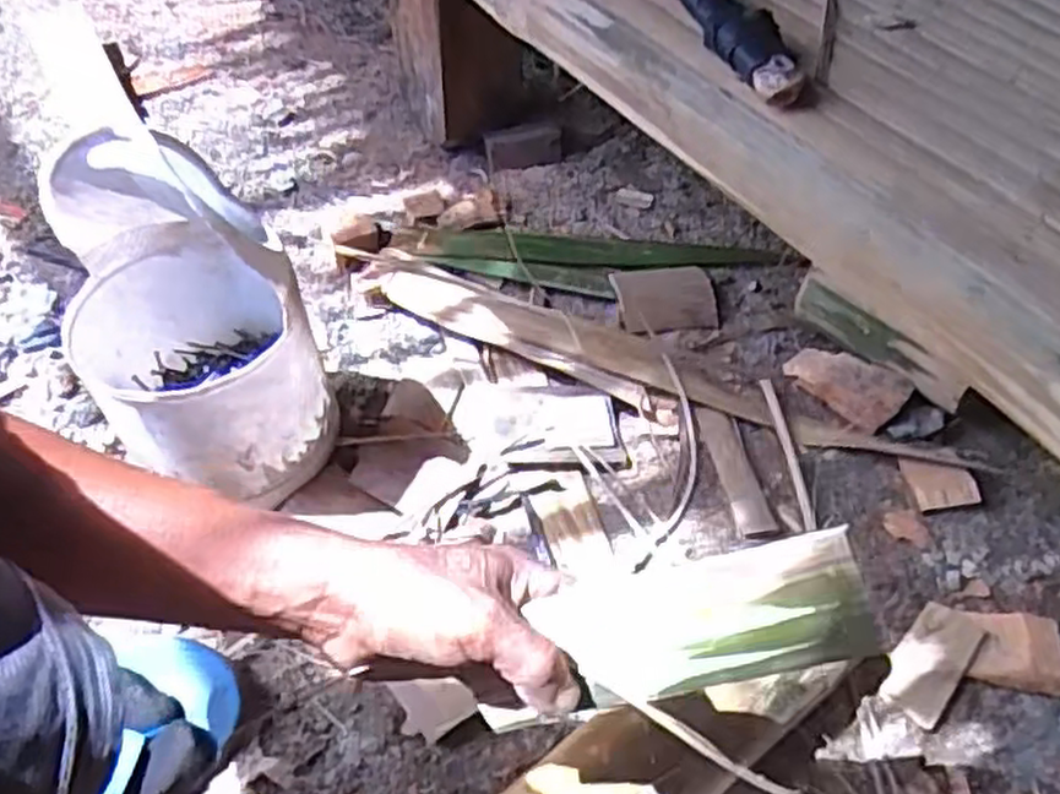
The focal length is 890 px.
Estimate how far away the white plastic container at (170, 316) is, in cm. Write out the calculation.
Edge pixels: (125, 136), (243, 503)
Actual size ≈ 25.2 cm
Size in the image = √((243 - 125)² + (503 - 136)²) = 386 px
Distance from the camera = focal length × actual size / size in the image = 890 × 25.2 / 386 = 58.1 cm
